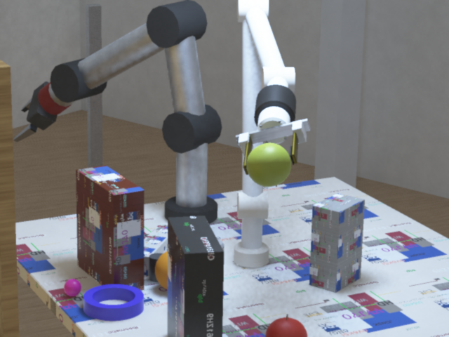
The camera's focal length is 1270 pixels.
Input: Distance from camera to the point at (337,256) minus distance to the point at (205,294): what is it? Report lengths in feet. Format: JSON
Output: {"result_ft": 1.2}
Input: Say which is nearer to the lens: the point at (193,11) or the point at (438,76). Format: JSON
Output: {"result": "point at (193,11)"}
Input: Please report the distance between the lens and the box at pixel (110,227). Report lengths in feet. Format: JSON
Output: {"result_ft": 7.5}
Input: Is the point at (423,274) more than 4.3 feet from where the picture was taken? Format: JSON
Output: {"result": true}
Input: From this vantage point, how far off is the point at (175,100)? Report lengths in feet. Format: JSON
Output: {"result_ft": 8.6}
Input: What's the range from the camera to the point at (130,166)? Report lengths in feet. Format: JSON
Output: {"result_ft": 19.7}
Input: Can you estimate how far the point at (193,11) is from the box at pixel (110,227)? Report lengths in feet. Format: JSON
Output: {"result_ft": 1.8}
